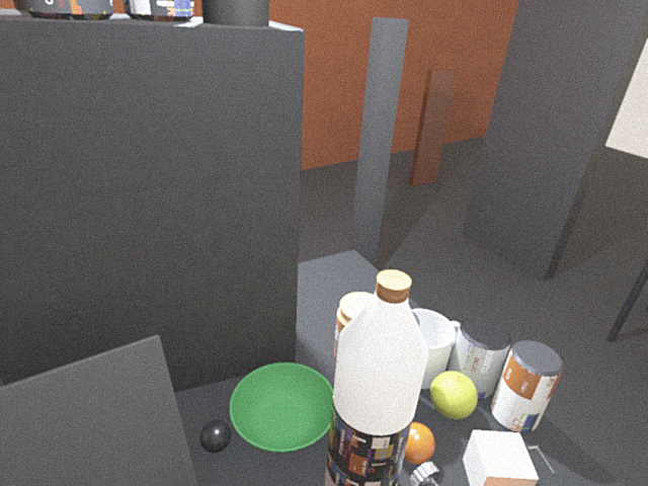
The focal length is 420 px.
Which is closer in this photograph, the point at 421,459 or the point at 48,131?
the point at 48,131

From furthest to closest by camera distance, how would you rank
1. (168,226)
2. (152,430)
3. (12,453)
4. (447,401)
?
1. (447,401)
2. (168,226)
3. (152,430)
4. (12,453)

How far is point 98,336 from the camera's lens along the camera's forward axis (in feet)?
1.787

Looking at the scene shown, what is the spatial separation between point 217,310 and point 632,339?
1.880m

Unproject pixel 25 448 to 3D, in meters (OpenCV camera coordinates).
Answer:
(-0.283, 0.194, 0.403)

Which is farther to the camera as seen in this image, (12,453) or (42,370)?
(42,370)

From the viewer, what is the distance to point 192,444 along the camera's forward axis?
566 millimetres

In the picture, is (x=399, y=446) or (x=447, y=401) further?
(x=447, y=401)

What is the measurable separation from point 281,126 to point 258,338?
32.3cm

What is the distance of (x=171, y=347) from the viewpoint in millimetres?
595

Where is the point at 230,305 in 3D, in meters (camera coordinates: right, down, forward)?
(-0.132, 0.088, 0.597)

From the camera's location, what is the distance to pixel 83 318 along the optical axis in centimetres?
52.5

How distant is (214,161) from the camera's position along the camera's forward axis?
1.605ft

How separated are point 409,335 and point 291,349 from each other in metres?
0.337

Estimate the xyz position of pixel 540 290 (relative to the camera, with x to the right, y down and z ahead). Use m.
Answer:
(1.043, 0.227, 2.047)

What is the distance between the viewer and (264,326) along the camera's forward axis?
0.639 meters

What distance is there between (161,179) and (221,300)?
0.190 m

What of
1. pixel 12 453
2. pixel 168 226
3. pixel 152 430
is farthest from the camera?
pixel 168 226

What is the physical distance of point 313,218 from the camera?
258.1cm

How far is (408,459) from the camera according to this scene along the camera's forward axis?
543mm

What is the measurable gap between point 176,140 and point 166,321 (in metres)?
0.248

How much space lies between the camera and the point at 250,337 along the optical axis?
0.640 meters

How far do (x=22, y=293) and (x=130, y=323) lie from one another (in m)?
0.124
